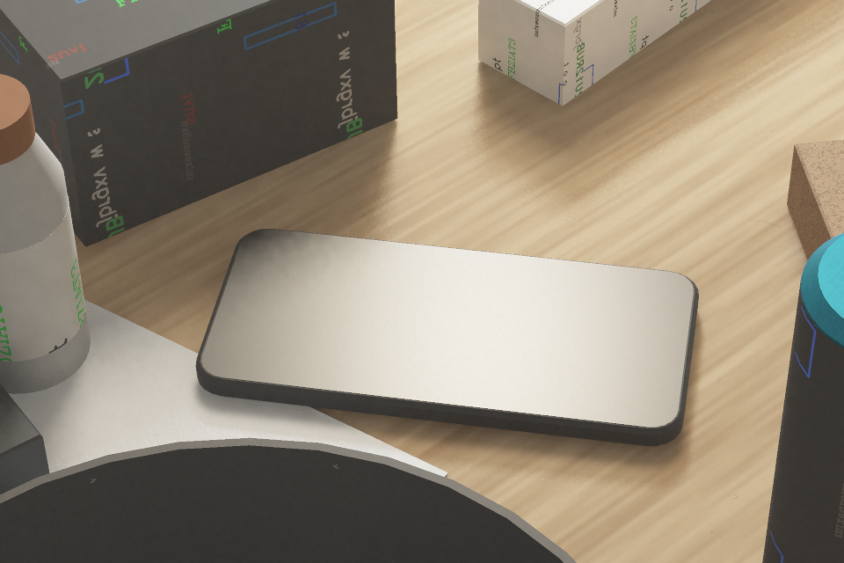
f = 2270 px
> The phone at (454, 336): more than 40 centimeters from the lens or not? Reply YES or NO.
YES.
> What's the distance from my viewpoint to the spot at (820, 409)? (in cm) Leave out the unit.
59.0
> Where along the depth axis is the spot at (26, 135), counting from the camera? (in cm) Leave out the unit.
68.8
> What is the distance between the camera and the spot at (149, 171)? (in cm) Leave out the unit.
79.0
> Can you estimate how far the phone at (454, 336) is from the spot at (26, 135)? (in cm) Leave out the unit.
15.6
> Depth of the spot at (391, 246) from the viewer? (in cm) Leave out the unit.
78.0
